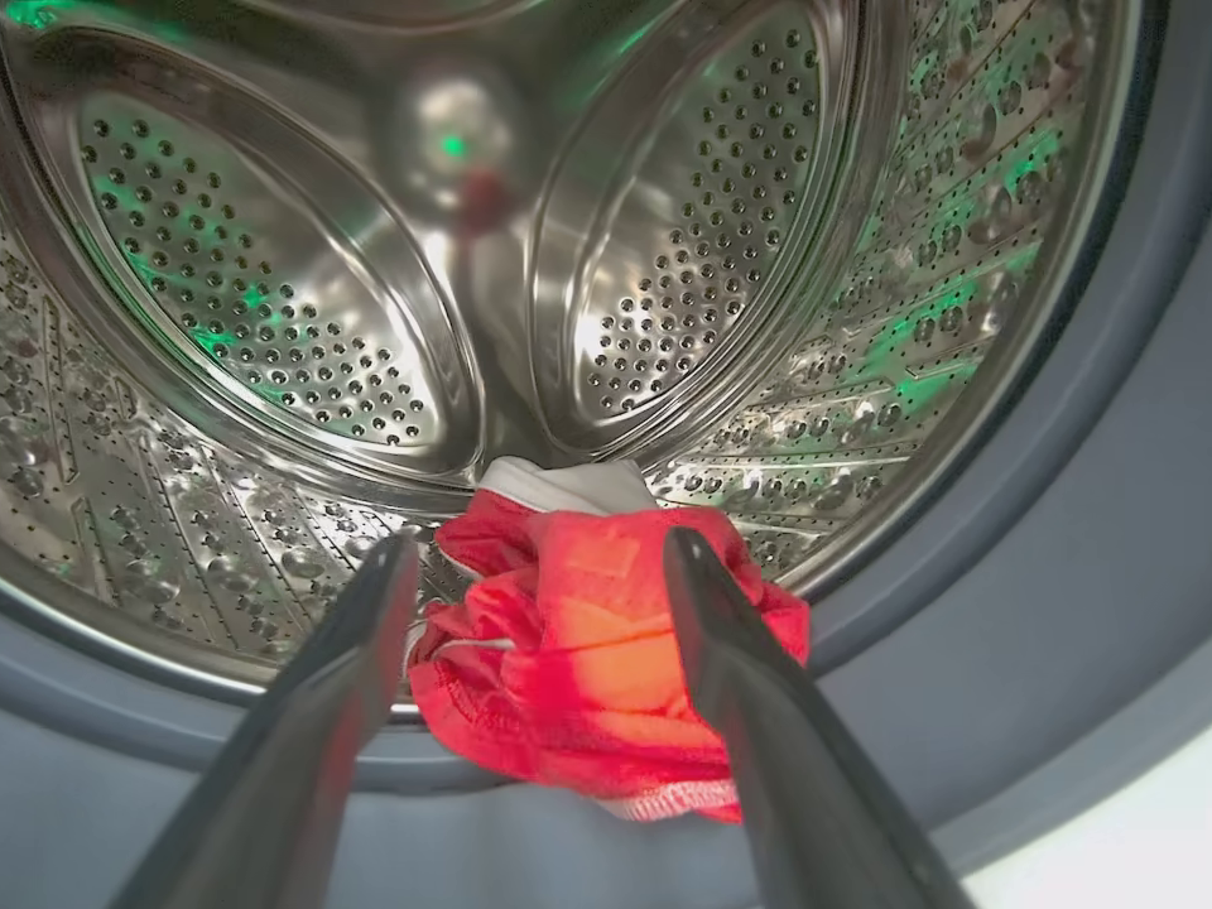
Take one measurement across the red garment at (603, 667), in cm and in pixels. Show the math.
Real span ≈ 7.6 cm
Edge pixels: (575, 789), (641, 510)
Span in pixels = sqrt((641 - 575)^2 + (789 - 510)^2) = 287 px
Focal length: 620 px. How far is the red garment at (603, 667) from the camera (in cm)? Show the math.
Distance from the camera = focal length * real span / span in pixels = 620 * 7.6 / 287 = 16.4 cm
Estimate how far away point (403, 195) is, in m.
0.37
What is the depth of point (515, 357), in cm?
42.9
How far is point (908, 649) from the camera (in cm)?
15.5
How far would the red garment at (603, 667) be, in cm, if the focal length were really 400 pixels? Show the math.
Distance from the camera = focal length * real span / span in pixels = 400 * 7.6 / 287 = 10.6 cm
